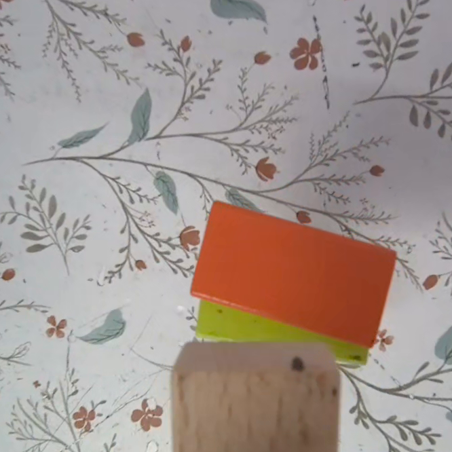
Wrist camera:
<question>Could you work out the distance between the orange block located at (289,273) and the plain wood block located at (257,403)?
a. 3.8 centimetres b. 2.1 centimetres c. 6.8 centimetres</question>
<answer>c. 6.8 centimetres</answer>
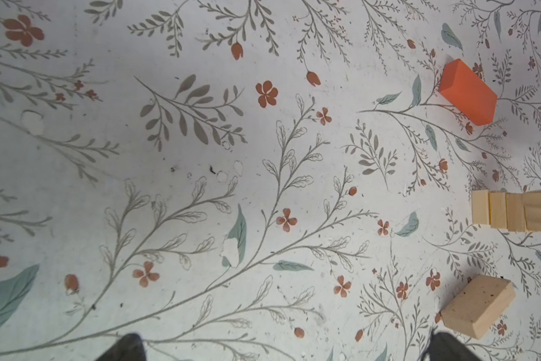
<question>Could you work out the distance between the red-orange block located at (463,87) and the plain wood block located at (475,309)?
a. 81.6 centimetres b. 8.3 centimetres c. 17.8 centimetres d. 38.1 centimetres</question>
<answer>c. 17.8 centimetres</answer>
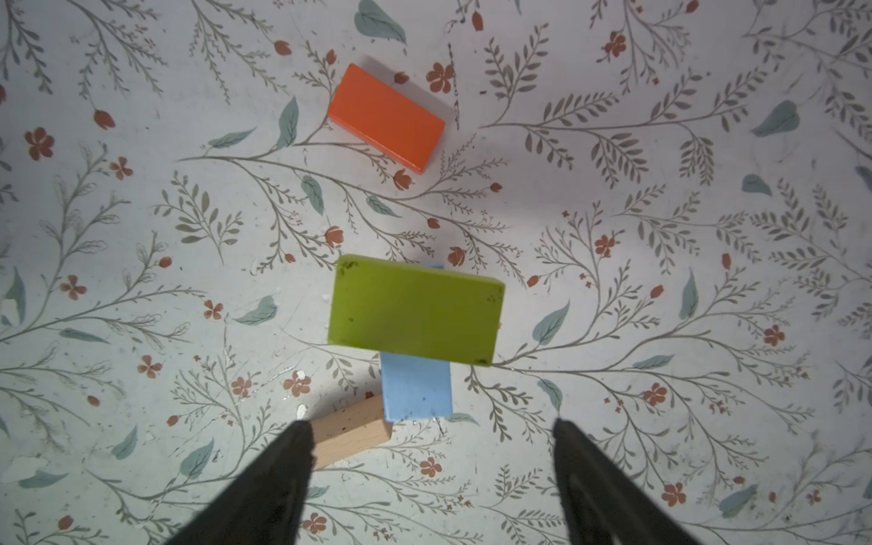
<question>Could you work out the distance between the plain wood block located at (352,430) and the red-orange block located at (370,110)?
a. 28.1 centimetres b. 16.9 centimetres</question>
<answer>b. 16.9 centimetres</answer>
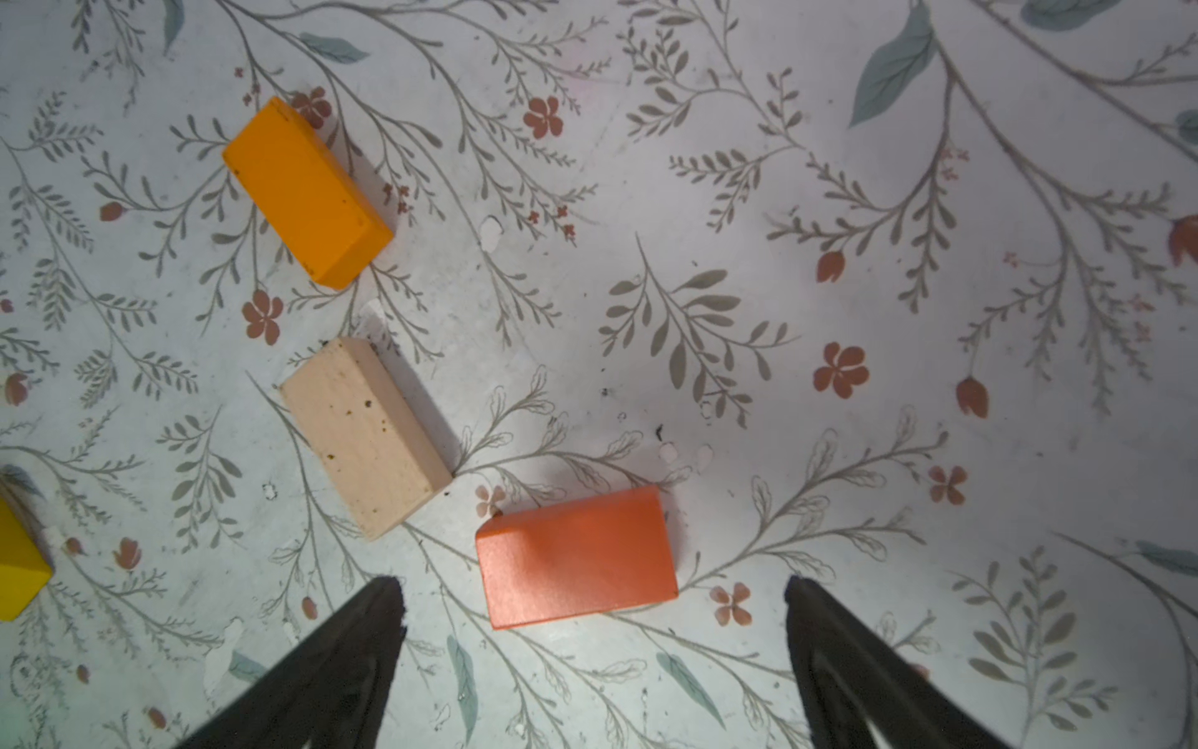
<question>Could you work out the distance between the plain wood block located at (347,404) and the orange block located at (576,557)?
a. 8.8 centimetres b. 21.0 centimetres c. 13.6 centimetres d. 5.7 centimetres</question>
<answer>a. 8.8 centimetres</answer>
